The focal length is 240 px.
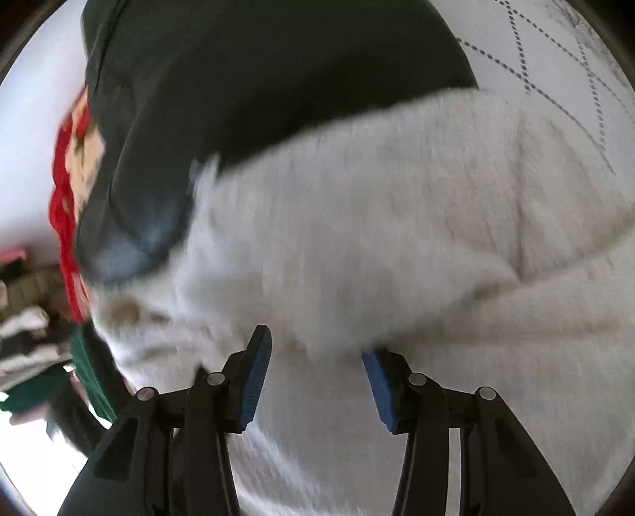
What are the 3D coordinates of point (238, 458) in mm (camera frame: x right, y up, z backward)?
(-54, -135, -135)

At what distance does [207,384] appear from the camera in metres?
0.078

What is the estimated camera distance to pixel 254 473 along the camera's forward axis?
12.9cm

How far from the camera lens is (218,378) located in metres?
0.083

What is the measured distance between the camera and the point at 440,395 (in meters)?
0.068

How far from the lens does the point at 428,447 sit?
0.049 m

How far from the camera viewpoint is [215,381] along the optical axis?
81mm

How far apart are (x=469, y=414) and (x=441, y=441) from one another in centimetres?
2.4

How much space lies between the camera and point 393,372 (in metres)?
0.089

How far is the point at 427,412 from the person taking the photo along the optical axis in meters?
0.062

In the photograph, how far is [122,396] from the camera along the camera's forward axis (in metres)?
0.348

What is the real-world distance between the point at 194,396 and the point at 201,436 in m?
0.019

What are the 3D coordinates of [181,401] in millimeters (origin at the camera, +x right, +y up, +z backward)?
(-49, -48, -74)

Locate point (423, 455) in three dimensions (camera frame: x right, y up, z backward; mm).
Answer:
(29, -48, -46)
